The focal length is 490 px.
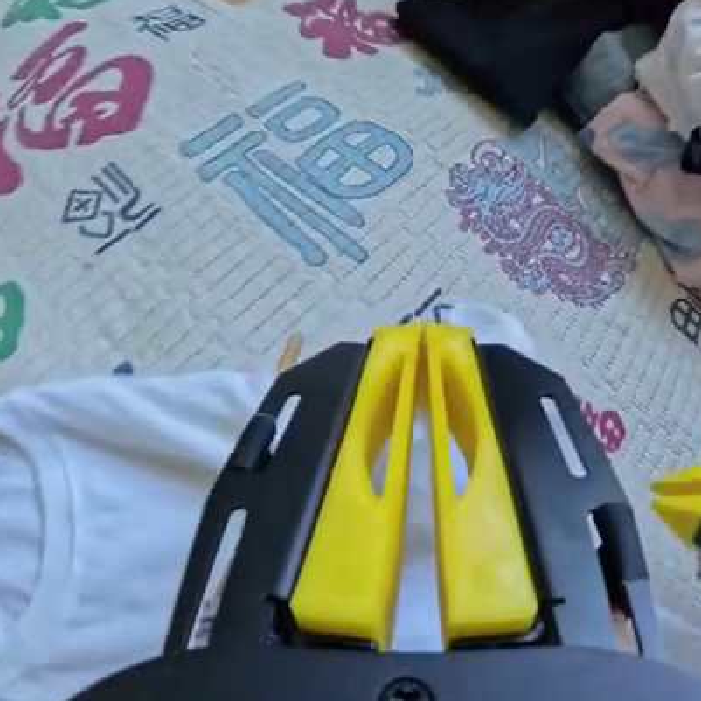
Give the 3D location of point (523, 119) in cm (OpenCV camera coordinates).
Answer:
(15.5, -21.2, 40.0)

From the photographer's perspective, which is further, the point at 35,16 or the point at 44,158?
the point at 35,16

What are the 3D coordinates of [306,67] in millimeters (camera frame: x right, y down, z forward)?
(-46, -256, 404)

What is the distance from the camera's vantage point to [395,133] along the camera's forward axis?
382mm

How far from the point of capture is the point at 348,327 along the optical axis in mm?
311

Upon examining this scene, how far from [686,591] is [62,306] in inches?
18.03

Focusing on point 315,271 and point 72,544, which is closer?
point 72,544

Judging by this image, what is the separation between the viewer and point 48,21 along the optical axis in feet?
1.31

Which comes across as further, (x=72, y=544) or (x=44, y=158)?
(x=44, y=158)

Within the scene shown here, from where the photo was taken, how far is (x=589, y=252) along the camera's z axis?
1.193 ft

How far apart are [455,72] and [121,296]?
36.5cm

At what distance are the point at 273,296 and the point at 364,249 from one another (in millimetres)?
72

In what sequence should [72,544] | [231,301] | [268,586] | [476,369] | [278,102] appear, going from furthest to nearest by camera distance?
[278,102], [231,301], [72,544], [476,369], [268,586]

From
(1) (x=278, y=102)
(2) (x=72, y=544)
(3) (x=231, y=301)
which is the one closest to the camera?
(2) (x=72, y=544)

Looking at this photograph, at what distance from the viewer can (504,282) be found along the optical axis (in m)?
0.34

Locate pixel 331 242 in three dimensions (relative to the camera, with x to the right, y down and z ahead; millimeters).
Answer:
(-14, -74, 333)

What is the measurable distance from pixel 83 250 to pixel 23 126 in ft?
0.51

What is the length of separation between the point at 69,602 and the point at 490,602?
0.26 metres

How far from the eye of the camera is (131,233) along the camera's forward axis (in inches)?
12.46

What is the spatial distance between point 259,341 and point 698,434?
1.080 ft

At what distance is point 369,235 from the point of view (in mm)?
339

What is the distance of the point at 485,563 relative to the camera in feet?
0.22

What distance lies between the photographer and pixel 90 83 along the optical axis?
0.37m
